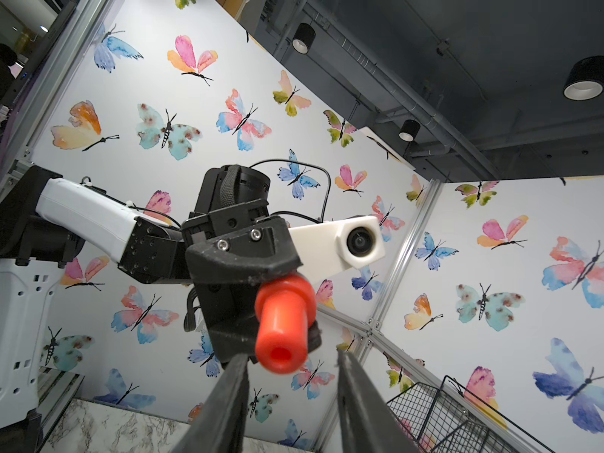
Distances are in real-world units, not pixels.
Operator: I'm wondering how far pixel 548,340 is from pixel 499,410.
Robot: ~0.165 metres
Operator: Pixel 64,120 — depth?
Robot: ~0.512 metres
Operator: Camera distance of pixel 548,340?
Robot: ~0.531 metres
Operator: Tell me how far it is between pixel 411,191 and pixel 309,169.
Robot: ~0.383 metres
